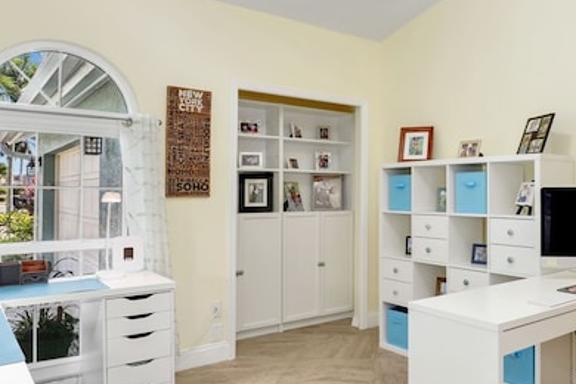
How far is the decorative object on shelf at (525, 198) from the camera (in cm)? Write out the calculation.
Edges: (525, 181), (524, 215)
Actual size ≈ 21.8 cm
Apparent size = √((525 - 524)² + (215 - 181)²) = 34 px
Focal length ≈ 500 px
Depth = focal length × actual size / apparent size = 500 × 21.8 / 34 = 320.6 cm
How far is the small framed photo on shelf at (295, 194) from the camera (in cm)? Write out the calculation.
Edges: (293, 181), (293, 211)
Actual size ≈ 27.6 cm
Apparent size = 211 - 181 = 30 px
Depth = focal length × actual size / apparent size = 500 × 27.6 / 30 = 460.0 cm
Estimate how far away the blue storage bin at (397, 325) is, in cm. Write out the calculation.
Edges: (396, 305), (396, 348)
Actual size ≈ 33.3 cm
Apparent size = 348 - 305 = 43 px
Depth = focal length × actual size / apparent size = 500 × 33.3 / 43 = 387.2 cm
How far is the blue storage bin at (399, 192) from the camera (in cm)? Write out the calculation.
Edges: (399, 173), (399, 211)
Actual size ≈ 30.9 cm
Apparent size = 211 - 173 = 38 px
Depth = focal length × actual size / apparent size = 500 × 30.9 / 38 = 406.6 cm
